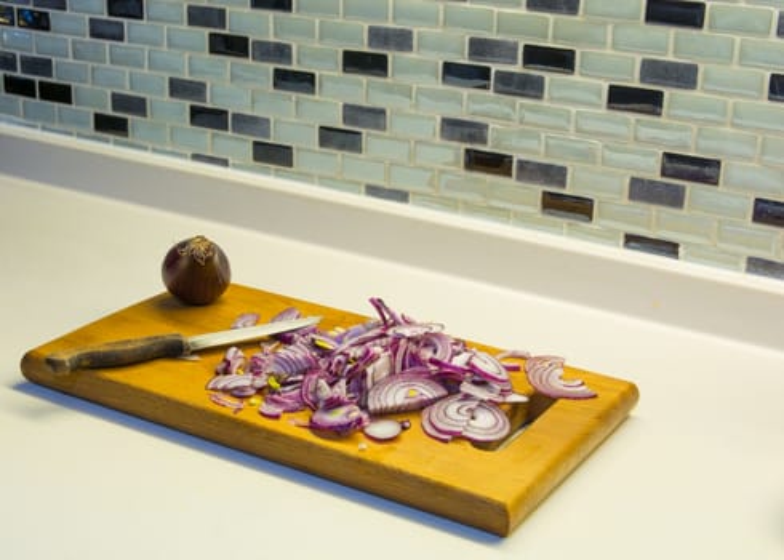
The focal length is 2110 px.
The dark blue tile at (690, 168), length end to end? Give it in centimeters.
5.1 cm
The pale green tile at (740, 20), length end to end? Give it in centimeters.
5.1 cm
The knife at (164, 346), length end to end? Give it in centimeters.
21.2 cm
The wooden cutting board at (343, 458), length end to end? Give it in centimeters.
40.1 cm
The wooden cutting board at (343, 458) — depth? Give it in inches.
59.1 in
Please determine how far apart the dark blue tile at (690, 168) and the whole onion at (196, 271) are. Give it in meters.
0.426 m
